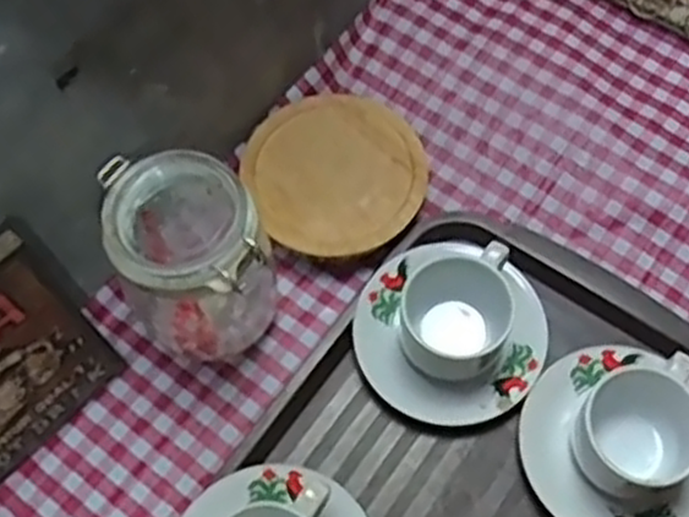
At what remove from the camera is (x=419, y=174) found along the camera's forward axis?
691 mm

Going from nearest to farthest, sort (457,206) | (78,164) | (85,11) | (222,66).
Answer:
(85,11) < (78,164) < (222,66) < (457,206)

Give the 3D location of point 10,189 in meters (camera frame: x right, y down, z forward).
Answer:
(-0.209, -0.043, 0.533)

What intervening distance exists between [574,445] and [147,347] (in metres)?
0.335

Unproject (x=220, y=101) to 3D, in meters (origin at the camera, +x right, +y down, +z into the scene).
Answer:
(-0.097, -0.124, 0.665)

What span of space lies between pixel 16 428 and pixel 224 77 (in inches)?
11.70

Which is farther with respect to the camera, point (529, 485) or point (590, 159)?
point (590, 159)

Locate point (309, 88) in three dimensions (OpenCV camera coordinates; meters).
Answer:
(-0.031, -0.149, 0.736)

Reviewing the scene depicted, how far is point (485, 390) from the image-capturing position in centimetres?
62.4

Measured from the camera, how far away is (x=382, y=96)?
0.746 meters

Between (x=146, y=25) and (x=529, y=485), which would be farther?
(x=529, y=485)

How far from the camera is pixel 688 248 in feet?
2.191

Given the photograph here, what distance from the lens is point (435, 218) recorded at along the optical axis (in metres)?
0.689

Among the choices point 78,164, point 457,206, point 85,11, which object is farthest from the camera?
point 457,206

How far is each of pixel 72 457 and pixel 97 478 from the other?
25mm

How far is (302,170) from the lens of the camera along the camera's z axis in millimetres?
692

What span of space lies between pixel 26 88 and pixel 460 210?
0.363 m

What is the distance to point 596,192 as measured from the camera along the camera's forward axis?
0.687 meters

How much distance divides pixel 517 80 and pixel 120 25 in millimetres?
351

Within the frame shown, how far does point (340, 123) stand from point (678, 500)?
0.394 meters

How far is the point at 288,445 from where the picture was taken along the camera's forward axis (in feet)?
2.015

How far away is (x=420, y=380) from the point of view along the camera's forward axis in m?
0.627

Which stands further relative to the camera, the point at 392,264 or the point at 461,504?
the point at 392,264
